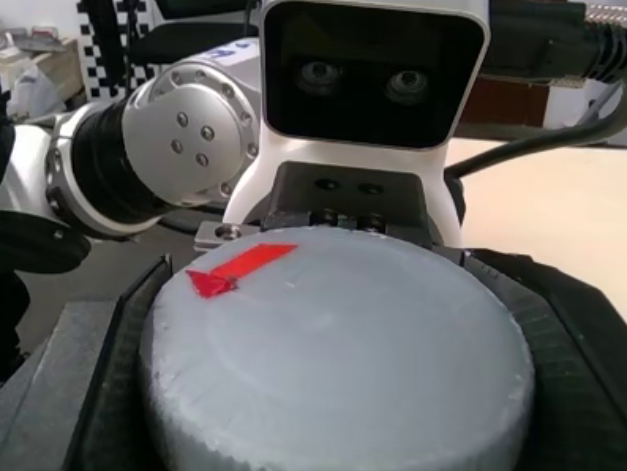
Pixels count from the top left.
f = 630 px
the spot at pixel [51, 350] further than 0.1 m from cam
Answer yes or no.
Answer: no
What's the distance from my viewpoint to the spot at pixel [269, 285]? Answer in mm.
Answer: 80 mm.
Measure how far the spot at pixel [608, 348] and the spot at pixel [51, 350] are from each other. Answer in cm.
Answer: It comes to 6.1 cm.
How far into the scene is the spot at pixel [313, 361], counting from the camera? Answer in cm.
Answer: Its depth is about 7.1 cm.
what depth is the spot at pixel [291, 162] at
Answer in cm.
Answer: About 15.4 cm.
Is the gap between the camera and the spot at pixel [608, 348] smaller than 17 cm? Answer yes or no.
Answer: yes
